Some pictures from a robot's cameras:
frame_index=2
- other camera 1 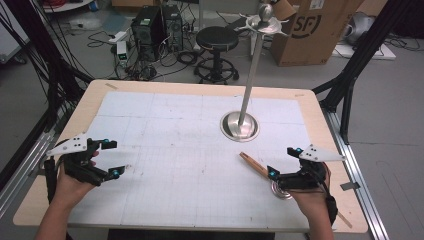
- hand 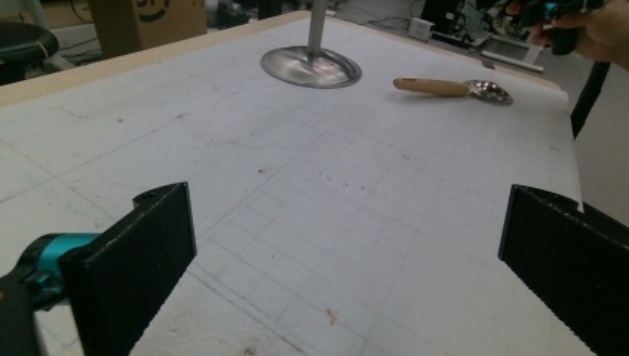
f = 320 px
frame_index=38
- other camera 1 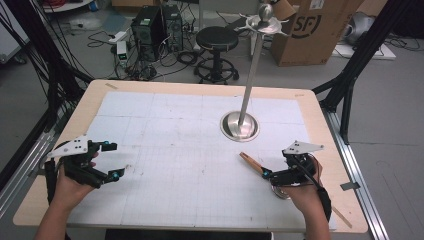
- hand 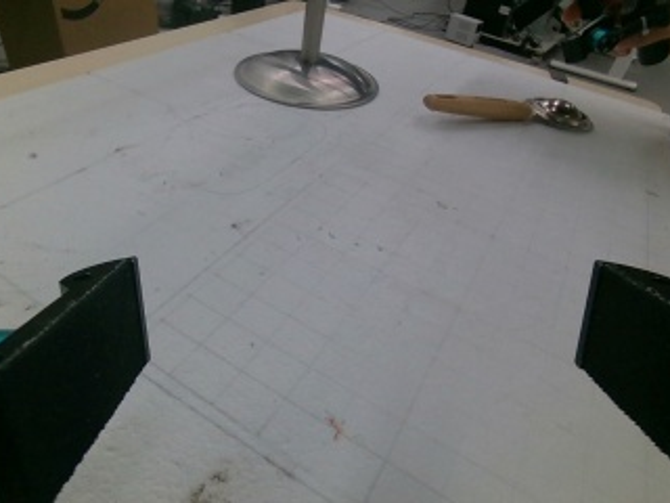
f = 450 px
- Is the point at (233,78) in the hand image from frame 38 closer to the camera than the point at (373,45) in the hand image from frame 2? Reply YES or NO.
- YES.
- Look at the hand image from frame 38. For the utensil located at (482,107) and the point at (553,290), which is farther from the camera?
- The utensil located at (482,107).
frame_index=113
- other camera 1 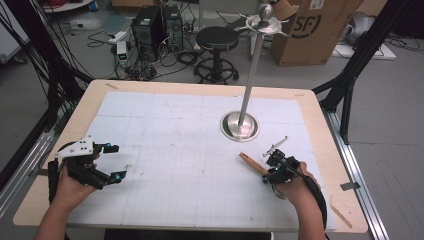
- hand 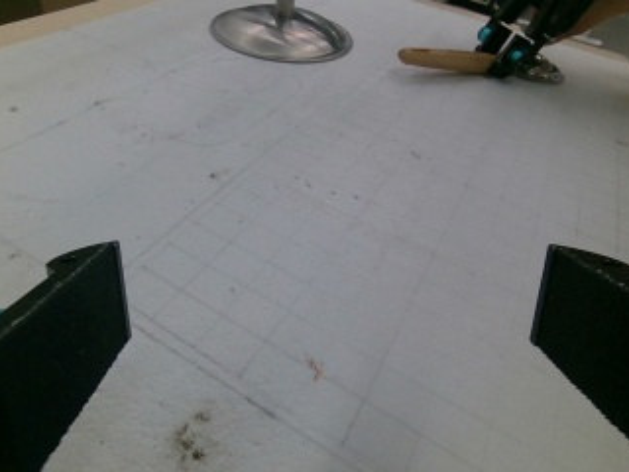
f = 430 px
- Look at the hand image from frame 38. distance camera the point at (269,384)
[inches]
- About 7.7 in.
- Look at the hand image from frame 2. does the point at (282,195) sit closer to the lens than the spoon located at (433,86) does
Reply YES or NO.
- YES.
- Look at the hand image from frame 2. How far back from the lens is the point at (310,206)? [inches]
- About 10.0 in.
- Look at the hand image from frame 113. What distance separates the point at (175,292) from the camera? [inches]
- About 7.6 in.
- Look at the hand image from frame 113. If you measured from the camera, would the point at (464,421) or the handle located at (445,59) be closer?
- The point at (464,421).
